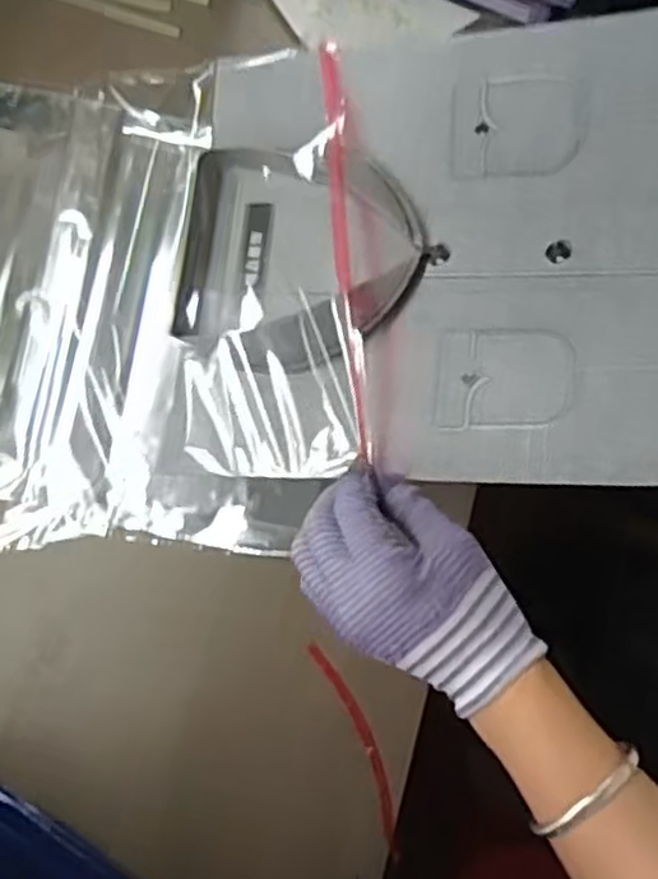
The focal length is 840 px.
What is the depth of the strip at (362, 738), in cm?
52.4
